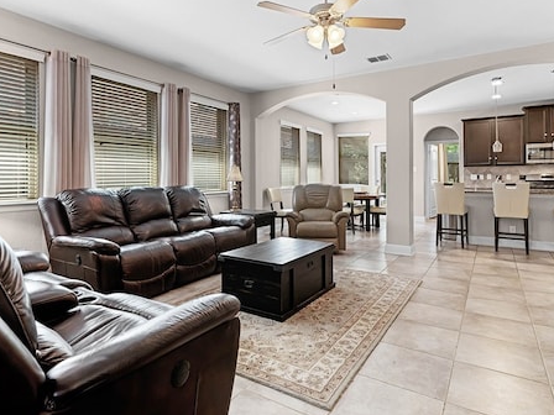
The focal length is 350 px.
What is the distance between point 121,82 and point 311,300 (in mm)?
3463

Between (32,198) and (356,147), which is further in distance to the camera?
(356,147)

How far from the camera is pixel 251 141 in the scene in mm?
6547

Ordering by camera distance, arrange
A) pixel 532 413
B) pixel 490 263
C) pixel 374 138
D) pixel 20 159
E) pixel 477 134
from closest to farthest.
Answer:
pixel 532 413, pixel 20 159, pixel 490 263, pixel 477 134, pixel 374 138

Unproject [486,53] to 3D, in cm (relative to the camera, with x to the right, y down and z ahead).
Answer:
(270, -199, 434)

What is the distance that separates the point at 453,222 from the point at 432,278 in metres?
2.63

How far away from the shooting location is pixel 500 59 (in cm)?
428

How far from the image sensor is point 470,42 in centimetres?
401

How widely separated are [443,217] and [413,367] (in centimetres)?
497

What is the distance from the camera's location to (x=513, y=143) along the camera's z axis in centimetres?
722

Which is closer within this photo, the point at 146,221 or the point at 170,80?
the point at 146,221

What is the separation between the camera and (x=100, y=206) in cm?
359

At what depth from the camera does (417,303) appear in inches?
125

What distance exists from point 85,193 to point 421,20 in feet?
12.6

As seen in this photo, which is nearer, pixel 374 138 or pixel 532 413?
pixel 532 413

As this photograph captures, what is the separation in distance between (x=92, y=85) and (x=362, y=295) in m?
3.78

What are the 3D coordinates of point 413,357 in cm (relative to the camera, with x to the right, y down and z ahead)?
(87, 95, 226)

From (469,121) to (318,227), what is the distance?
5036 millimetres

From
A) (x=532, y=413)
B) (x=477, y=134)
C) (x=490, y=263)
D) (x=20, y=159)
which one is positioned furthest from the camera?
(x=477, y=134)

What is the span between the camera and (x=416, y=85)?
15.9 ft

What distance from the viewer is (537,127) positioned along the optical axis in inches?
274

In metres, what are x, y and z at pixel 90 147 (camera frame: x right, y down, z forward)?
(-2.09, -0.68, 3.88)

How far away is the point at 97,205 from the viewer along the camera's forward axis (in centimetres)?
356
